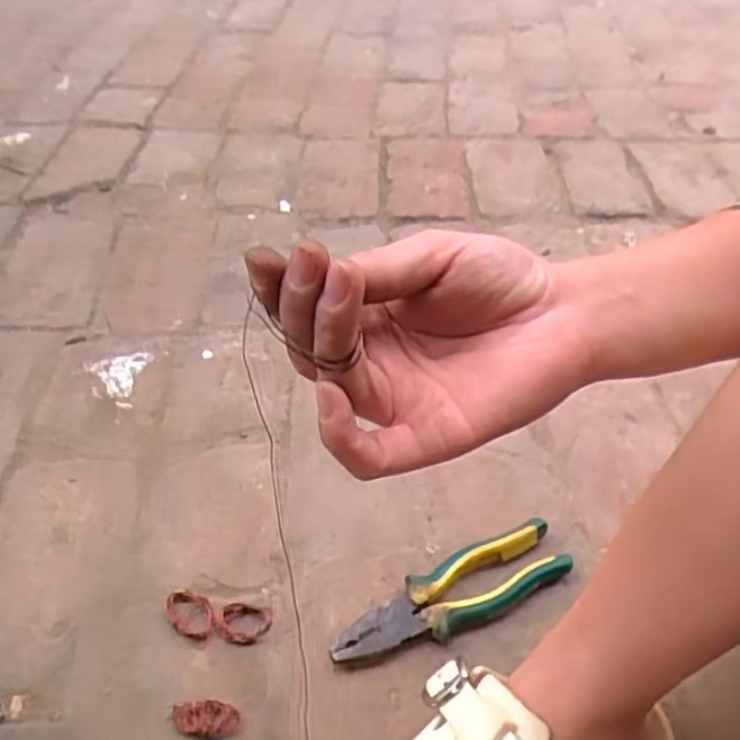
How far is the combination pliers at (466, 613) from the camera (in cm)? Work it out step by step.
Edges: (346, 664), (564, 553)
True span across the view ≈ 18.1 cm
Span in the image = √((564 - 346)² + (664 - 553)²) = 245 px
Focal length ≈ 710 px
Distance from the camera = focal length · true span / span in the image = 710 · 18.1 / 245 = 52.5 cm
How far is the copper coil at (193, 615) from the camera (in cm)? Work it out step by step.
Edges: (190, 590), (190, 639)
True span across the view ≈ 3.6 cm
Span in the image = 639 - 590 = 49 px
Distance from the camera = focal length · true span / span in the image = 710 · 3.6 / 49 = 52.2 cm
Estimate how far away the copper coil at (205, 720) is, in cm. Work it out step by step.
Edges: (170, 720), (240, 720)
True span across the view ≈ 4.6 cm
Span in the image = 240 - 170 = 70 px
Distance from the camera = focal length · true span / span in the image = 710 · 4.6 / 70 = 46.7 cm
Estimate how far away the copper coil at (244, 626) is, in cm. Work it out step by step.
Edges: (216, 622), (272, 622)
True span across the view ≈ 4.0 cm
Span in the image = 272 - 216 = 56 px
Distance from the camera = focal length · true span / span in the image = 710 · 4.0 / 56 = 50.7 cm
